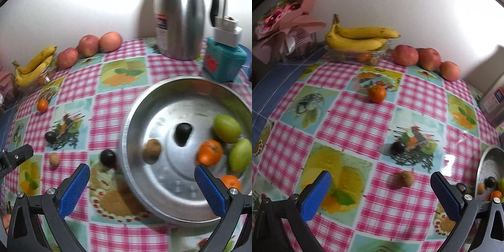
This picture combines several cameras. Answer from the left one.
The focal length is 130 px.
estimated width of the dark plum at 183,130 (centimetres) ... 2.3
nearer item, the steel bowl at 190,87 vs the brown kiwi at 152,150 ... brown kiwi
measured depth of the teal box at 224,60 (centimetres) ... 17.2
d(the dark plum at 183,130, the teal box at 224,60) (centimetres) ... 16.6
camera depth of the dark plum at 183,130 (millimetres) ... 171
